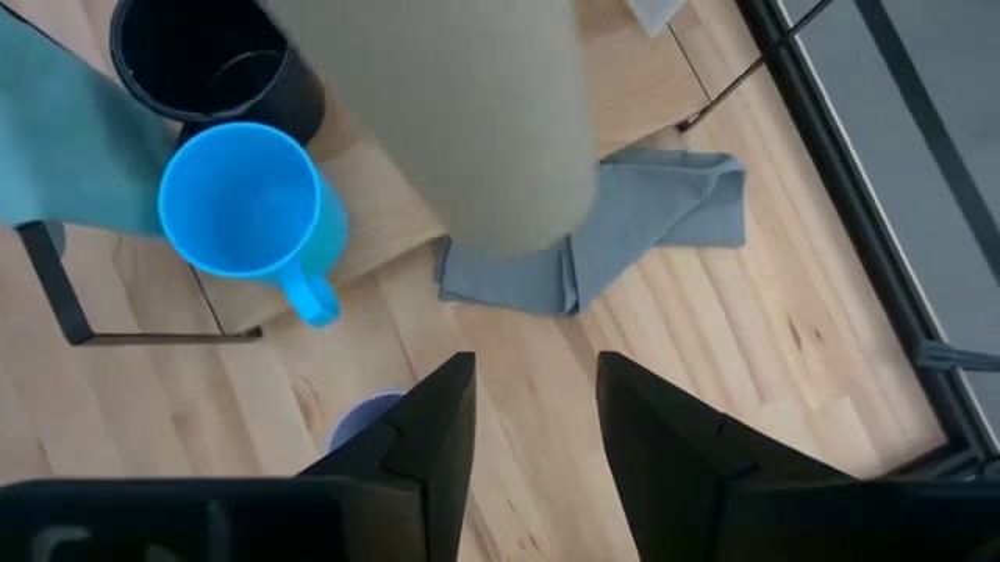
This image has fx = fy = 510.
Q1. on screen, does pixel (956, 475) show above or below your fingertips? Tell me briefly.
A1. In the image, pixel (956, 475) is below the fingertips.

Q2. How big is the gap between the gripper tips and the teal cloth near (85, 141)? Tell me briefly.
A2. roughly 0.29 m

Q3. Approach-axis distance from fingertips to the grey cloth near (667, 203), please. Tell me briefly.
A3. Around 0.32 m to go.

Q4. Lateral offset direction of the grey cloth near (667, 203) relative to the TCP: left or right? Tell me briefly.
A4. Should be right.

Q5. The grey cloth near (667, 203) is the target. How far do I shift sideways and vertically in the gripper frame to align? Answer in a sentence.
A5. It's 0.13 m right and 0.03 m down.

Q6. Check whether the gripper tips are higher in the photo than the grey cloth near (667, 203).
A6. No.

